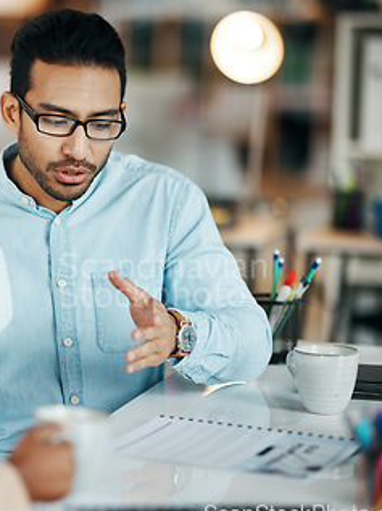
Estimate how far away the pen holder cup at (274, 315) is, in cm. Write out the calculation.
Edge pixels: (267, 293), (283, 363)
Actual span parallel to the image plane ≈ 8.7 cm
Span in the image = sqrt((283 - 267)^2 + (363 - 293)^2) = 72 px
Focal length ≈ 1690 px
Distance from the camera = focal length * actual span / span in the image = 1690 * 8.7 / 72 = 204.2 cm
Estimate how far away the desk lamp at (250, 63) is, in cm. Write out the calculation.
Edge pixels: (216, 25), (259, 192)
Actual span parallel to the image plane ≈ 26.4 cm
Span in the image = sqrt((259 - 216)^2 + (192 - 25)^2) = 172 px
Distance from the camera = focal length * actual span / span in the image = 1690 * 26.4 / 172 = 259.4 cm
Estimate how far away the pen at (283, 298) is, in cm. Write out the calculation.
Edge pixels: (294, 270), (271, 329)
Actual span parallel to the image plane ≈ 7.7 cm
Span in the image = sqrt((294 - 271)^2 + (329 - 270)^2) = 63 px
Distance from the camera = focal length * actual span / span in the image = 1690 * 7.7 / 63 = 206.6 cm
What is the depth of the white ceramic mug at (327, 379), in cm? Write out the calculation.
Edge pixels: (286, 364), (358, 364)
Actual span parallel to the image plane ≈ 7.9 cm
Span in the image = 358 - 286 = 72 px
Distance from the camera = focal length * actual span / span in the image = 1690 * 7.9 / 72 = 185.4 cm
